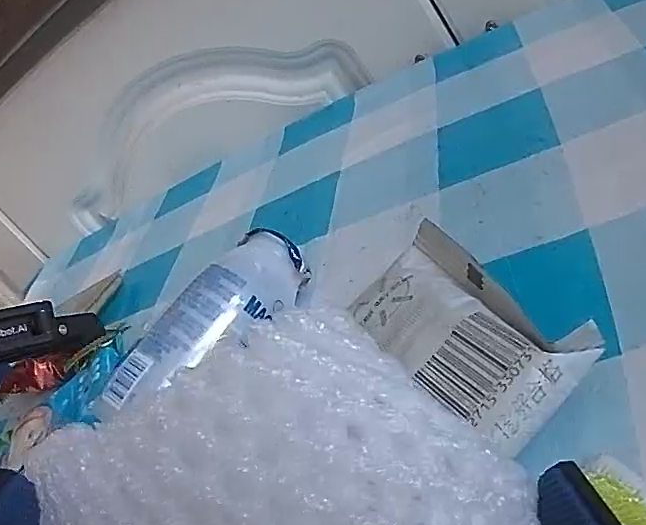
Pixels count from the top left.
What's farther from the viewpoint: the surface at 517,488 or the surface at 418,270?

I'd go with the surface at 418,270.

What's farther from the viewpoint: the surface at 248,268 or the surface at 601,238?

I'd go with the surface at 248,268.

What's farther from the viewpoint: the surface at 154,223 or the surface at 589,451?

I'd go with the surface at 154,223.

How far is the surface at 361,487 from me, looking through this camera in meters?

About 0.109 metres from the camera.

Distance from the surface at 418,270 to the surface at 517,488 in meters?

My estimate is 0.092 metres.

